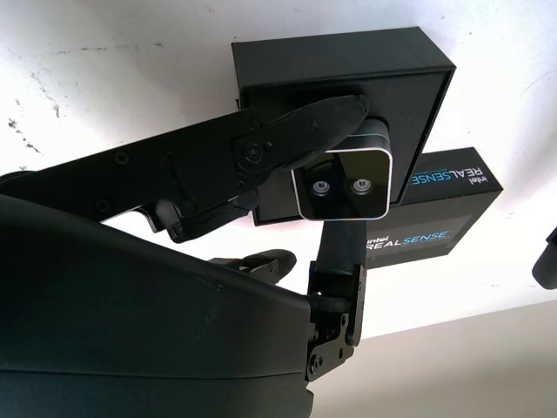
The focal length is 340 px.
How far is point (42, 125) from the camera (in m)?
0.163
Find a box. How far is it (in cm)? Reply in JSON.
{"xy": [453, 187], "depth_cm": 21.7}
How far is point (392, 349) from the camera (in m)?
0.998
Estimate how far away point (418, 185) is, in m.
0.217
